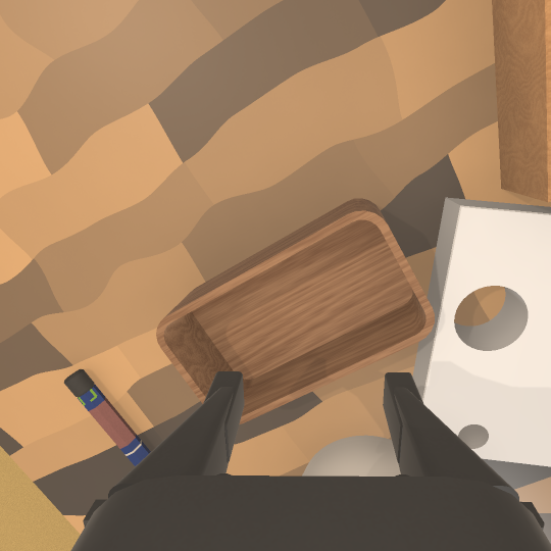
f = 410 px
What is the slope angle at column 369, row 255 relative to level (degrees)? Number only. 0
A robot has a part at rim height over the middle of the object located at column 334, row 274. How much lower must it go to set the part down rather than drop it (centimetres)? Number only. 3
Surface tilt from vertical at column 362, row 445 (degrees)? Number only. 14
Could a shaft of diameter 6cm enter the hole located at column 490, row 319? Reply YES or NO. NO
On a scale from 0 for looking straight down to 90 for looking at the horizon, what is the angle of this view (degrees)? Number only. 20
